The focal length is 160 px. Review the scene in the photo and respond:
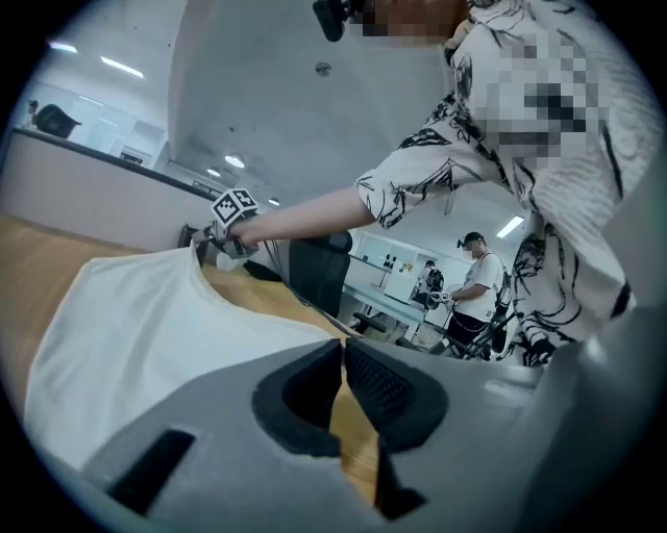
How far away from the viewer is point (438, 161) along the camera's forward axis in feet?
0.652

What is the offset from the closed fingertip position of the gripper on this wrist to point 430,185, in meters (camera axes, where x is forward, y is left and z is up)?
(0.108, -0.140, 0.179)

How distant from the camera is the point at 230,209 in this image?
0.300m

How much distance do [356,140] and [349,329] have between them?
384.0 centimetres

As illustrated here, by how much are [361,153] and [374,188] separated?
4012mm

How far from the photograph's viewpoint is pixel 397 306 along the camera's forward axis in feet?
3.978

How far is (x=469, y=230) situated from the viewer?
148.24 inches

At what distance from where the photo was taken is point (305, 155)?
383.1 cm

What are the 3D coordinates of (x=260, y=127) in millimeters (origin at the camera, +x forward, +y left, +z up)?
(2855, 1907, 3298)

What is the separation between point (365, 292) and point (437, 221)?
4376mm

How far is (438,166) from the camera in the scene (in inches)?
7.89

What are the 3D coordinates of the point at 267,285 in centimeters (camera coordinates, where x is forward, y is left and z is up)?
(58.0, 28.0, -8.7)

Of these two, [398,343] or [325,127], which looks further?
[325,127]

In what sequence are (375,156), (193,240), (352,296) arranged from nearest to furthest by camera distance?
(193,240), (352,296), (375,156)

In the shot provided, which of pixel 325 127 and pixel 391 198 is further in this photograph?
pixel 325 127

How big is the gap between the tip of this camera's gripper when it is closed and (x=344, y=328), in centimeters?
39.1

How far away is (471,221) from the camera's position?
3.696 metres

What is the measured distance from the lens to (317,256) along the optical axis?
914 mm

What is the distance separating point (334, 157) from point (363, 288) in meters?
3.807

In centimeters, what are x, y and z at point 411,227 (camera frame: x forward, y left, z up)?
(481.5, -235.3, 118.3)

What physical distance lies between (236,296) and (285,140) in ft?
14.727

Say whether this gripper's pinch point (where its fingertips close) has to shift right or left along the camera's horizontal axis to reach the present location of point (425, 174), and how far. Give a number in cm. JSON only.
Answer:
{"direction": "right", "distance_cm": 13.0}

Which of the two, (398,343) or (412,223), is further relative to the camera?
(412,223)

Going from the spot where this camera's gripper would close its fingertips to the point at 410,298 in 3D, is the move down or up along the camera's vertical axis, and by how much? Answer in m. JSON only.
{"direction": "down", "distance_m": 0.279}

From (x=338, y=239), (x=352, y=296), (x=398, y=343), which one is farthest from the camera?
(x=352, y=296)

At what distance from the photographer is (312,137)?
10.270ft

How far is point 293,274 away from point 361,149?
145.98 inches
